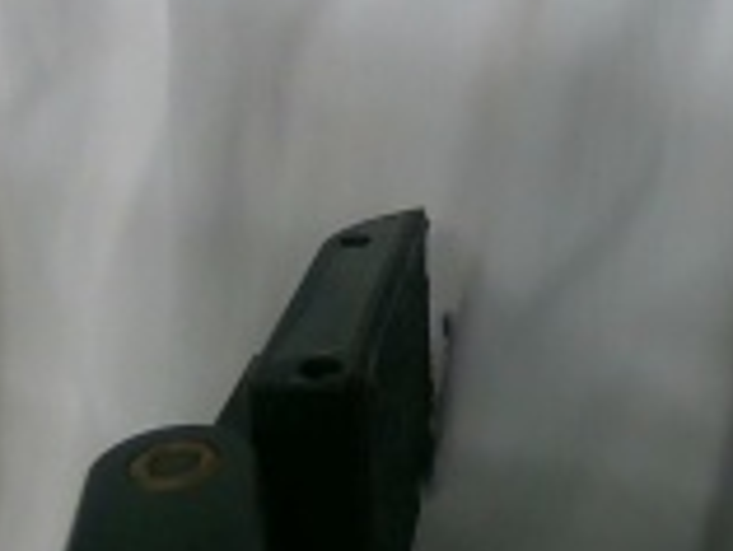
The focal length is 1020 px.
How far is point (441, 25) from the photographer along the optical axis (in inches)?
6.23

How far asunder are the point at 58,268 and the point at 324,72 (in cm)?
5.0

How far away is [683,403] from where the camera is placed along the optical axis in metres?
0.141

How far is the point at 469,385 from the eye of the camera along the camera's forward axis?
138 mm

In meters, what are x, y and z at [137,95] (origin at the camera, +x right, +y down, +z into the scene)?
(-0.035, -0.028, 0.164)

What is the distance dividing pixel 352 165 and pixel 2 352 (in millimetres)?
58

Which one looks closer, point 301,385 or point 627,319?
point 301,385

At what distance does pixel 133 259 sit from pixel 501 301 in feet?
0.183

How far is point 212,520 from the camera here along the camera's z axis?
2.64 inches

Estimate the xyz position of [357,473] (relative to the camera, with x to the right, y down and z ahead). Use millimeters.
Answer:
(0, 15, 78)

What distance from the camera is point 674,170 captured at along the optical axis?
5.89 inches

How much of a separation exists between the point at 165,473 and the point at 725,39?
0.117 meters

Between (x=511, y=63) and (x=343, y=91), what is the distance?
0.086 feet

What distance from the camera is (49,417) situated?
157 mm

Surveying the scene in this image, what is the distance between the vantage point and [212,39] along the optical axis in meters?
0.162

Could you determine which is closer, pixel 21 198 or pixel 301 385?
pixel 301 385

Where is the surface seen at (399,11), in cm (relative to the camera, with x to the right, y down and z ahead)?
(0.6, -4.1, 15.9)

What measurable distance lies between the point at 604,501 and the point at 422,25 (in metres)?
0.077

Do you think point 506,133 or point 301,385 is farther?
point 506,133

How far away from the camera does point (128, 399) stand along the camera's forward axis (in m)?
0.151

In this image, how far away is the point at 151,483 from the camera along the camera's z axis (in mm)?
71
